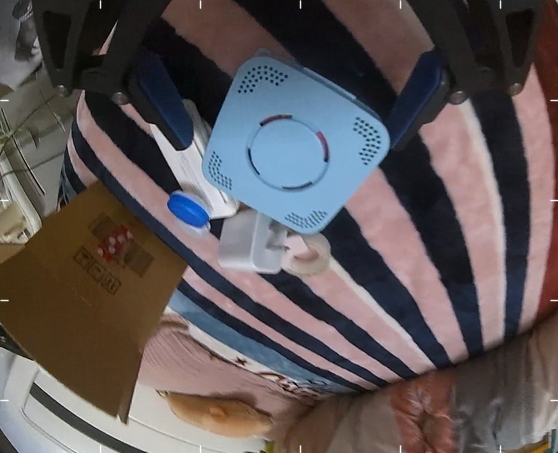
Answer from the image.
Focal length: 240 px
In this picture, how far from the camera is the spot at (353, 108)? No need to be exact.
90 mm
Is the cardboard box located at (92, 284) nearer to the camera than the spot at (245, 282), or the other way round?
The cardboard box located at (92, 284)
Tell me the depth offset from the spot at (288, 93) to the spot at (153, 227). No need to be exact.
119 mm
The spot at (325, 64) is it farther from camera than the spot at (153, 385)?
No
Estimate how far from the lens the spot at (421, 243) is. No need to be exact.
157 mm
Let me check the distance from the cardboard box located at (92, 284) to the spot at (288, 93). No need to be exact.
198 mm
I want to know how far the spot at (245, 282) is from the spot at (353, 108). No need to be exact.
188 mm
